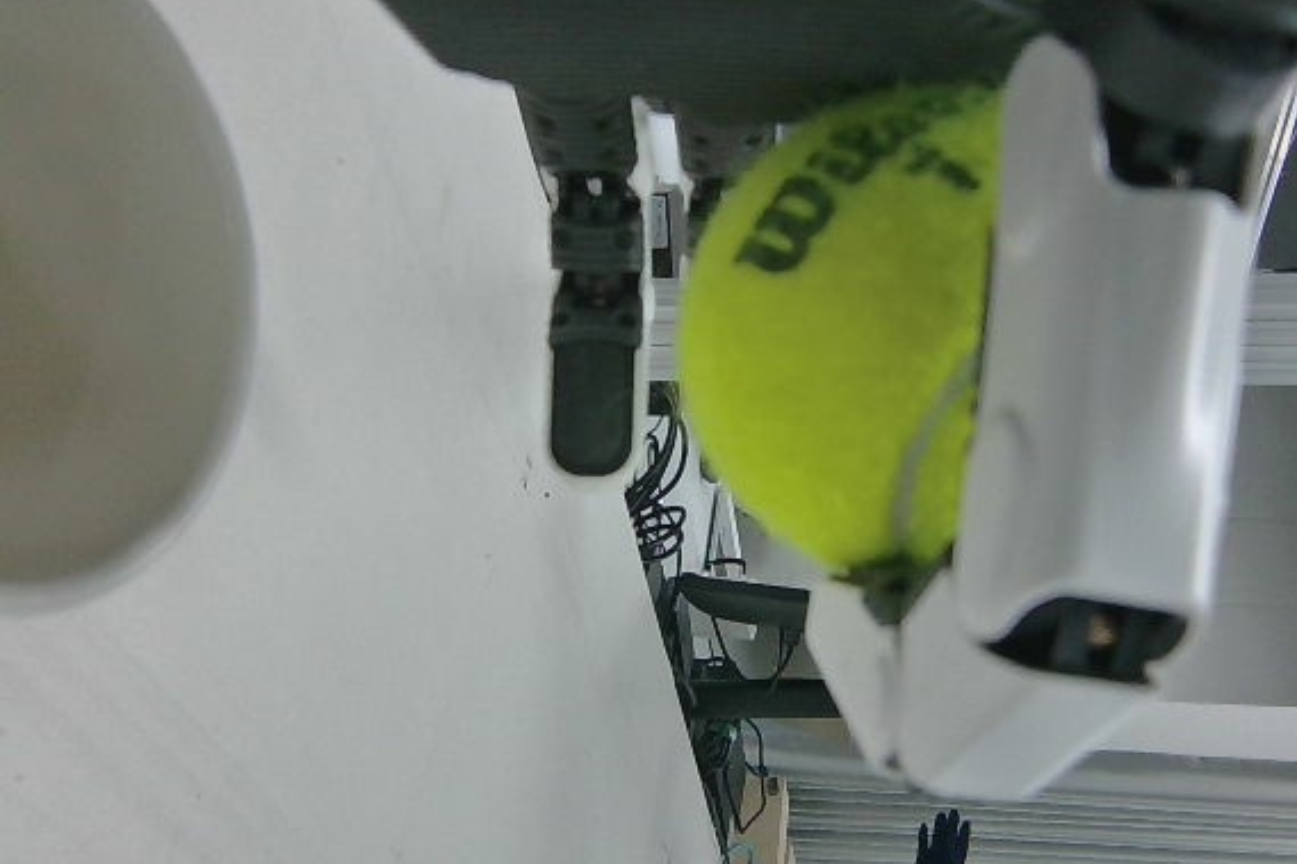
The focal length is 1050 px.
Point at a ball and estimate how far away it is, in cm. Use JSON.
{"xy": [844, 263], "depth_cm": 10.0}
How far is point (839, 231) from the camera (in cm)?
10.0
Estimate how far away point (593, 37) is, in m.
0.093
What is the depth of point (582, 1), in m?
0.088
